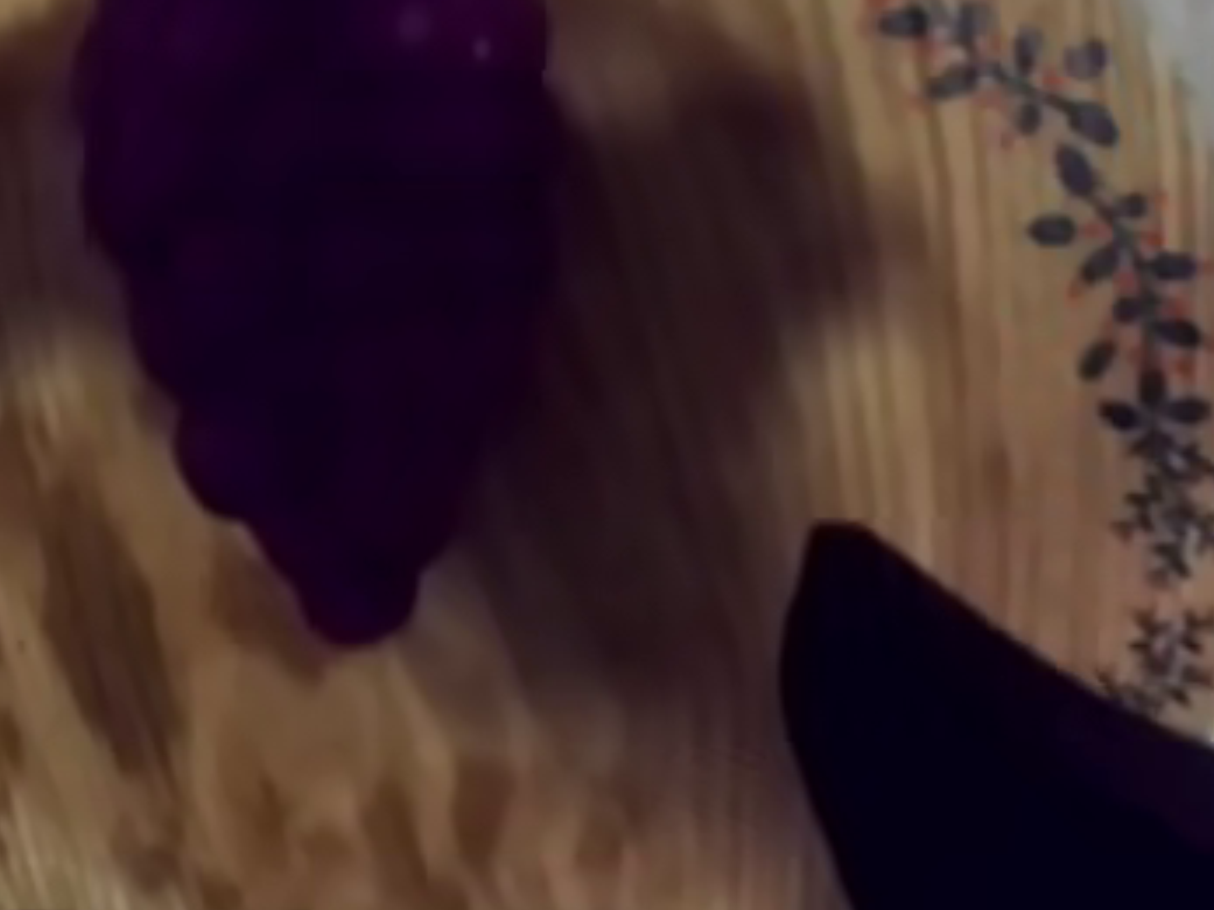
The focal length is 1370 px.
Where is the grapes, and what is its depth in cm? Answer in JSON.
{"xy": [327, 148], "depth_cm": 16.0}
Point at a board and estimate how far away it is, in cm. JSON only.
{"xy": [879, 323], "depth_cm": 19.9}
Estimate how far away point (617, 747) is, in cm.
23.3
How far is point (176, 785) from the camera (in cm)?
25.1
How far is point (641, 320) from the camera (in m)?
0.21
